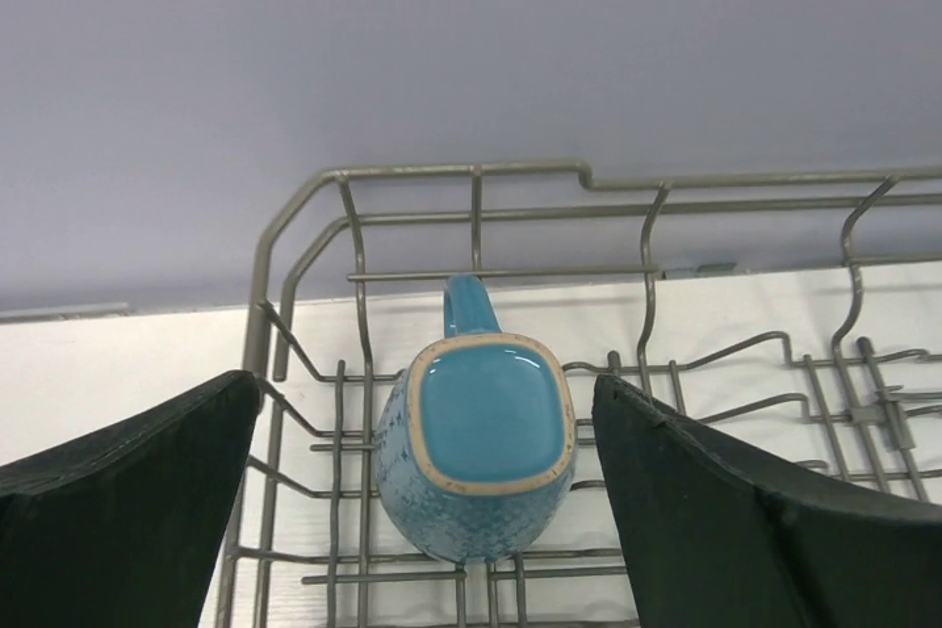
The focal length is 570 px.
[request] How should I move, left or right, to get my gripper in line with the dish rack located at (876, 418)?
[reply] right
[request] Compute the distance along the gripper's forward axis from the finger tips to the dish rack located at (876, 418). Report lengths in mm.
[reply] 59
